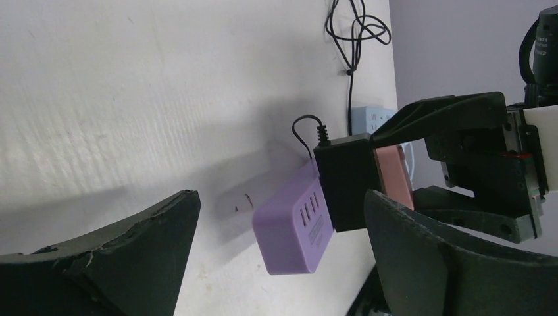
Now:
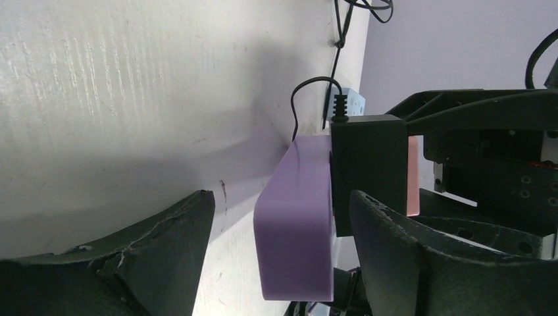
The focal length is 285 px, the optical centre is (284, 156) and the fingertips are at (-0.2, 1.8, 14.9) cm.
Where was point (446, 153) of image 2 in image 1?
[442, 152]
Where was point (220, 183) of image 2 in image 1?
[245, 196]
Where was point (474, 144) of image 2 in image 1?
[458, 142]
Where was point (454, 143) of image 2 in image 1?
[446, 142]
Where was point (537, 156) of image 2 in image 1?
[505, 147]
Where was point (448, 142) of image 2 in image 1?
[442, 142]
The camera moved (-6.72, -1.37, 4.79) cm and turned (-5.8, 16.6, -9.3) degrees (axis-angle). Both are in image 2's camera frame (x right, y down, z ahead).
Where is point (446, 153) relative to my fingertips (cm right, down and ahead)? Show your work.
Same point in image 1: (442, 152)
Lens distortion: small
With the camera's turn undone = (442, 152) rotated by (5.8, -16.6, 9.3) degrees = (348, 142)
Disparity in x = 348 - 446 = -98 px
Pixels from centre = 348 - 284 = 64 px
Depth = (focal length × move right - pixels from centre × move ahead) / disparity = (285 × (-6.72) - 64 × 4.79) / (-98) = (-1915.2 - 306.56) / (-98) = -2221.76 / (-98) = 22.7 cm
Right of the camera = (x - centre x) × depth / focal length = (446 - 284) × 22.7 / 285 = 12.9 cm
Down from the camera = (y - centre y) × depth / focal length = (153 - 156) × 22.7 / 285 = -0.2 cm
From the fingertips = (right, down, depth) - fingertips = (12.9, -0.2, 22.7) - (-0.2, 1.8, 14.9) = (13.1, -2.0, 7.8) cm
Between the fingers? no
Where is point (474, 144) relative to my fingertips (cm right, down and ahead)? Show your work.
Same point in image 1: (458, 142)
Lens distortion: small
With the camera's turn undone = (458, 142) rotated by (5.8, -16.6, 9.3) degrees = (362, 135)
Disparity in x = 362 - 474 = -112 px
Pixels from centre = 362 - 284 = 78 px
Depth = (focal length × move right - pixels from centre × move ahead) / disparity = (285 × (-6.72) - 78 × 4.79) / (-112) = (-1915.2 - 373.62) / (-112) = -2288.82 / (-112) = 20.4 cm
Right of the camera = (x - centre x) × depth / focal length = (474 - 284) × 20.4 / 285 = 13.6 cm
Down from the camera = (y - centre y) × depth / focal length = (144 - 156) × 20.4 / 285 = -0.9 cm
From the fingertips = (right, down, depth) - fingertips = (13.6, -0.9, 20.4) - (-0.2, 1.8, 14.9) = (13.8, -2.7, 5.5) cm
Between the fingers? no
